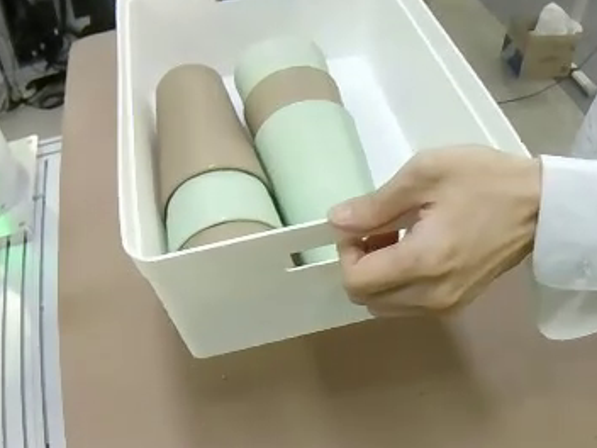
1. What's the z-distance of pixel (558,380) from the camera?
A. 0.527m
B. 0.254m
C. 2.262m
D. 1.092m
A
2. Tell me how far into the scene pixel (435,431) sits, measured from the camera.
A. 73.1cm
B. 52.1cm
B
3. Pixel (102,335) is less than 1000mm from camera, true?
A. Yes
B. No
A
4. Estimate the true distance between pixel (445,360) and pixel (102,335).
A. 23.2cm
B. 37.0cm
B
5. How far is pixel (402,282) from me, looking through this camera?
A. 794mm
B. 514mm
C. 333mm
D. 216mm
C
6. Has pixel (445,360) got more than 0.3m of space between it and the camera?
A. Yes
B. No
A
